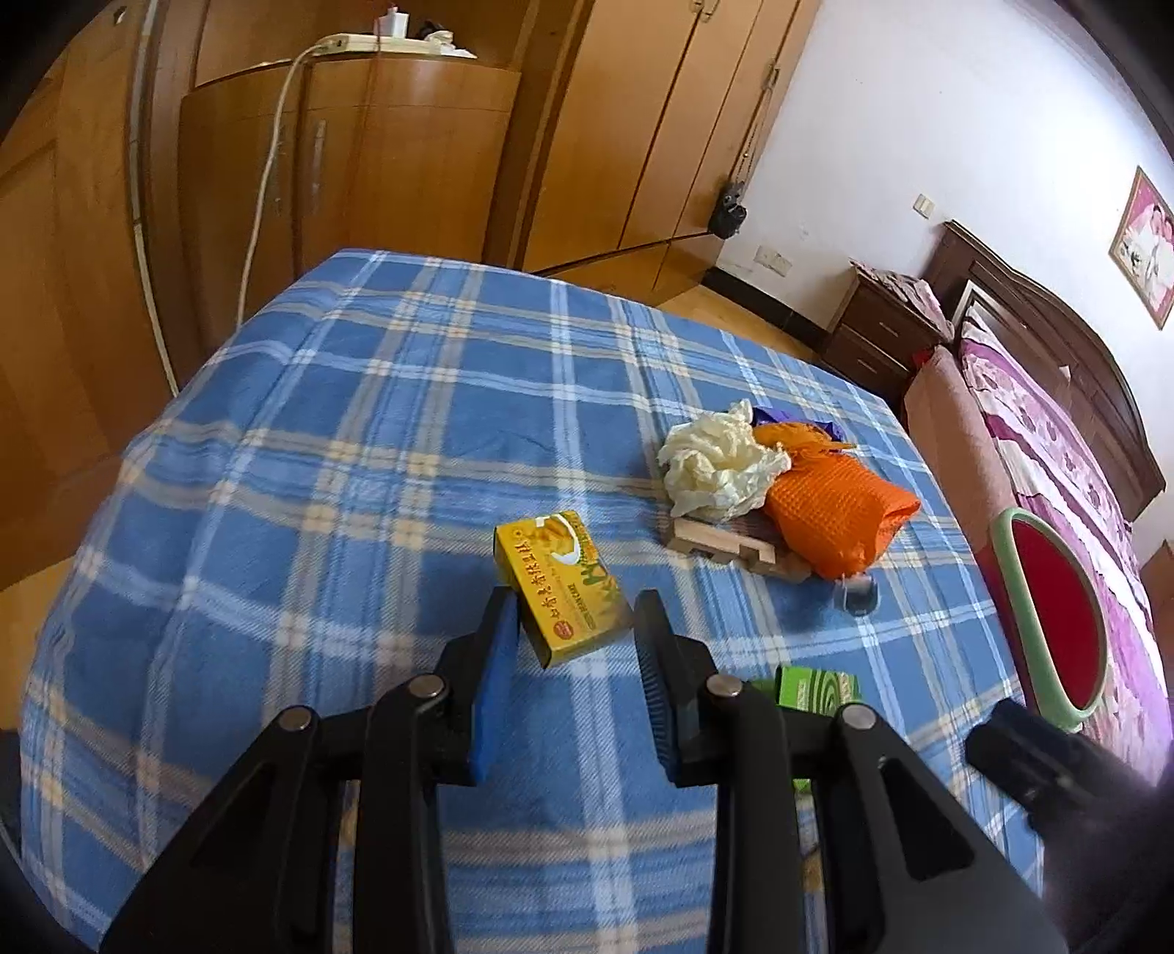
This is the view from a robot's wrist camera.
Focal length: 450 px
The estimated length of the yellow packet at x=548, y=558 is 41 mm.
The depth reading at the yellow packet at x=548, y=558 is 123 mm.
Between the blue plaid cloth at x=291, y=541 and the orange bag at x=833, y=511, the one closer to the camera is the blue plaid cloth.
